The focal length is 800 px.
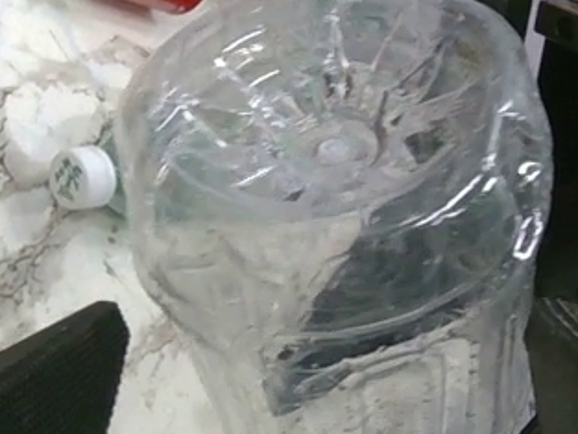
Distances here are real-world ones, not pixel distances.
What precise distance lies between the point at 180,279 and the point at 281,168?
23 millimetres

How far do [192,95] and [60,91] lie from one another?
1.151 feet

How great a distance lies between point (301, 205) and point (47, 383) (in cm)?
4.3

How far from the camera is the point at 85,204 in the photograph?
40.0cm

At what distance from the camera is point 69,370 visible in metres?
0.123

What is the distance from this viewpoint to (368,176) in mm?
118

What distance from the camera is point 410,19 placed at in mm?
133

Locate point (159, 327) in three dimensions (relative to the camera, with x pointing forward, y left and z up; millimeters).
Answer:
(459, 71, -62)

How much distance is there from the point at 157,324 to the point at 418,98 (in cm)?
35.5

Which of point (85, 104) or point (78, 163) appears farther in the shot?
point (85, 104)

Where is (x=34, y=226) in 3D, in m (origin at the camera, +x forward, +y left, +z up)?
(0.415, 0.127, -0.005)

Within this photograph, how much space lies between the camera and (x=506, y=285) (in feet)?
0.421

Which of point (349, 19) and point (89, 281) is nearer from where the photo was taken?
point (349, 19)

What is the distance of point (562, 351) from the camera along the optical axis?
0.119 metres

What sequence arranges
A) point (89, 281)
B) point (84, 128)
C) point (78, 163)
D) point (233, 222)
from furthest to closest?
1. point (84, 128)
2. point (89, 281)
3. point (78, 163)
4. point (233, 222)

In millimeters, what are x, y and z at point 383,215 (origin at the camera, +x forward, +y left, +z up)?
(114, -14, 0)

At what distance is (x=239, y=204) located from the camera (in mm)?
118

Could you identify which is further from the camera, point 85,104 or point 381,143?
point 85,104

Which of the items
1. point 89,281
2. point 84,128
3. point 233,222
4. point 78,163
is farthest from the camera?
point 84,128

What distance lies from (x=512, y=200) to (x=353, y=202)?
0.026 meters

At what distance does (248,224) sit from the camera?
11.6 centimetres

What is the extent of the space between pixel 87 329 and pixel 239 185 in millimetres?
35

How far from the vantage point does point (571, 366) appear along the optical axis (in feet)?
0.376
